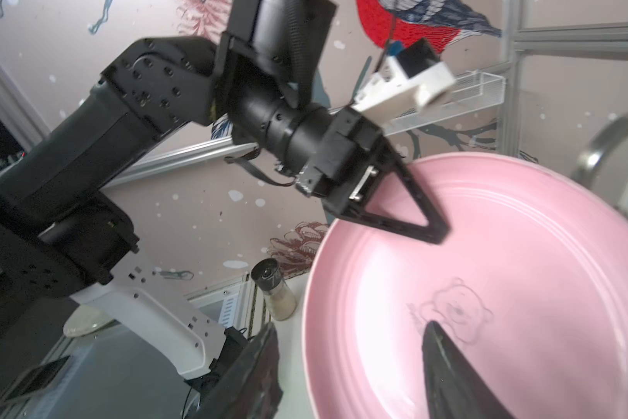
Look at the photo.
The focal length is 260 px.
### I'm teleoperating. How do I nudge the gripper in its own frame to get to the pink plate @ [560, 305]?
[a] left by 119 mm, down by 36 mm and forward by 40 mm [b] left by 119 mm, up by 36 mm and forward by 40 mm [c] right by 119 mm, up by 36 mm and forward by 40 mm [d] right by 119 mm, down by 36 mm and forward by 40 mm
d

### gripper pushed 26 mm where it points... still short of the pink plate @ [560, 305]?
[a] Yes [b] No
a

